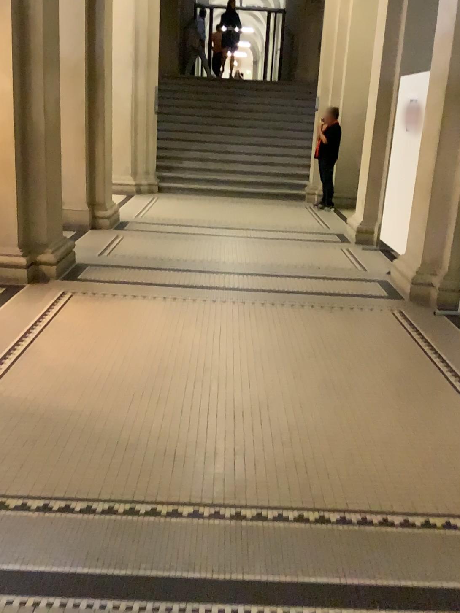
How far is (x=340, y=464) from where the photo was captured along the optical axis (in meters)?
2.94

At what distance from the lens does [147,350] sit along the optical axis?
4160 millimetres

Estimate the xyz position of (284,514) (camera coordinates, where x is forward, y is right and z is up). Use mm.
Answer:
(2557, 204, -785)

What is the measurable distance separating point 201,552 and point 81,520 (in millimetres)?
459

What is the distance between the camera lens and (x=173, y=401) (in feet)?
11.4

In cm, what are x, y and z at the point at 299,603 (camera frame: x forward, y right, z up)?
(210, 22, -92)

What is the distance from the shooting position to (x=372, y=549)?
93.6 inches

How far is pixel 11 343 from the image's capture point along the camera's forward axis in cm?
411

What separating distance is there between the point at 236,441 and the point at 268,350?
125 centimetres

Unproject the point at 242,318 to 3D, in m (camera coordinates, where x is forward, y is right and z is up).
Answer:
(4.86, 0.09, -0.09)

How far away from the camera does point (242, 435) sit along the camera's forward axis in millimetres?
3157

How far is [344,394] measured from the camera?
3672mm

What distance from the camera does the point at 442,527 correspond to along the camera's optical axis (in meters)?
2.52

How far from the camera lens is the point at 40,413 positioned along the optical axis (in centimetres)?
325

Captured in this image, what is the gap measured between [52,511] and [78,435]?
1.96 ft
